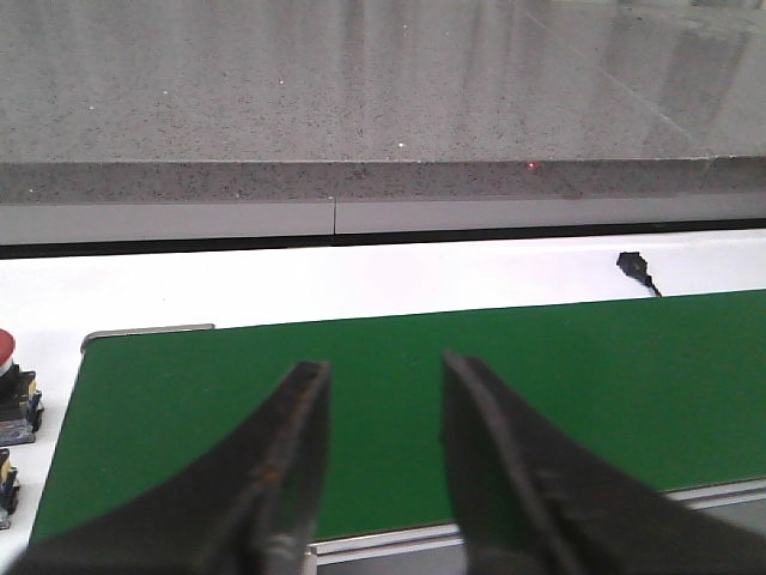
Is the red cap at pixel column 6, row 340 further left than the gripper is?
Yes.
Is the green conveyor belt at pixel column 655, row 382 further left than the gripper is?
No.
How far forward of the tool tip is the red cap at pixel column 6, row 340, along the tool axis? Measure in metres.
0.227 m.
